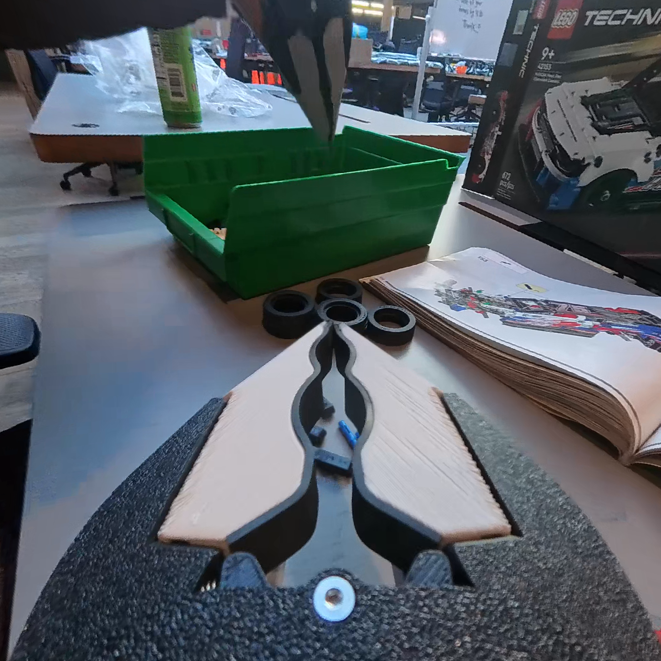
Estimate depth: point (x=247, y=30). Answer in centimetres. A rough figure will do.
approx. 272 centimetres
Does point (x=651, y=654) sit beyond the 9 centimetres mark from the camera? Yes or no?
no
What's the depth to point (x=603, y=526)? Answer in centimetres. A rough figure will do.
approx. 18 centimetres
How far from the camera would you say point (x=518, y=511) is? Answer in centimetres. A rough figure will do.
approx. 6 centimetres
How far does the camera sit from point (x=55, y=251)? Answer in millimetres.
approx. 411 millimetres
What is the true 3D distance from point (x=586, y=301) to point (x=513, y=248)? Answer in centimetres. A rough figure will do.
approx. 17 centimetres
